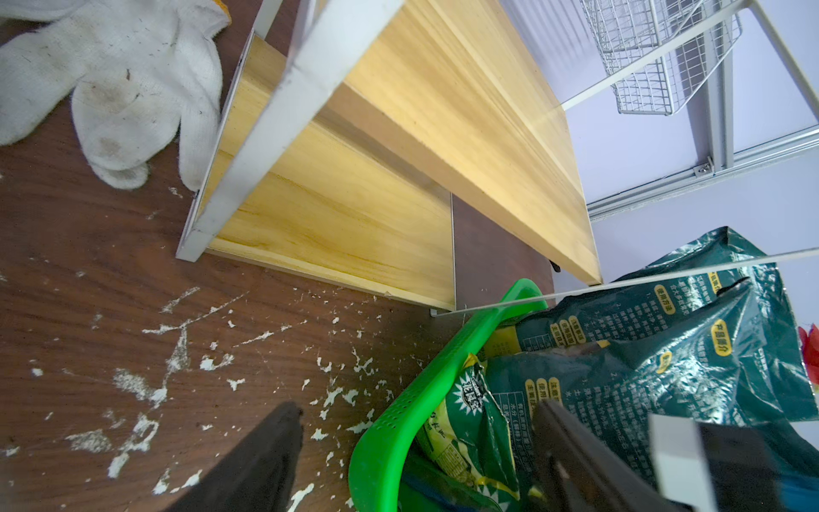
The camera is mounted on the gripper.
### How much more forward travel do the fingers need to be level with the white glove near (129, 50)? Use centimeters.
18.1 cm

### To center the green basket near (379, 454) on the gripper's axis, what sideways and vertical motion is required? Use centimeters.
Left 2.3 cm, then down 11.9 cm

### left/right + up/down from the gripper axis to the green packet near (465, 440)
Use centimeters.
Right 4.3 cm, then down 14.6 cm

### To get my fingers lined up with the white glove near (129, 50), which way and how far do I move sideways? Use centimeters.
Left 20.2 cm

